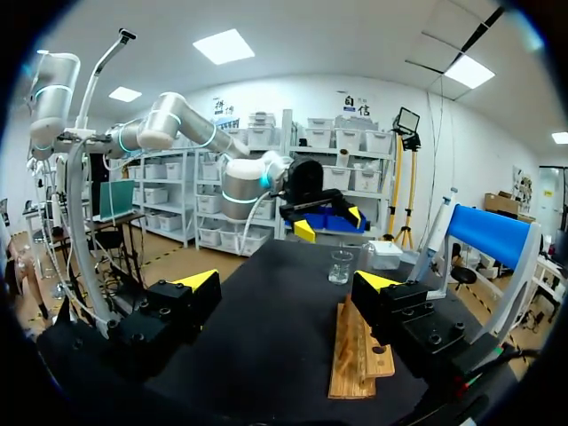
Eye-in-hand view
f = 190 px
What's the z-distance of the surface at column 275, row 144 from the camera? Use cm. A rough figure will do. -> 221 cm or so.
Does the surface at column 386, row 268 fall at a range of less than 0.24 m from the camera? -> no
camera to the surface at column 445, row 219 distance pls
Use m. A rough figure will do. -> Depth: 0.29 m.
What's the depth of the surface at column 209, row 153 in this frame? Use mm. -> Its depth is about 2601 mm.
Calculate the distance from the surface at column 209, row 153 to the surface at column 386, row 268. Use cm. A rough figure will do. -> They're about 275 cm apart.
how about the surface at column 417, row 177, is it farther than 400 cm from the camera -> no
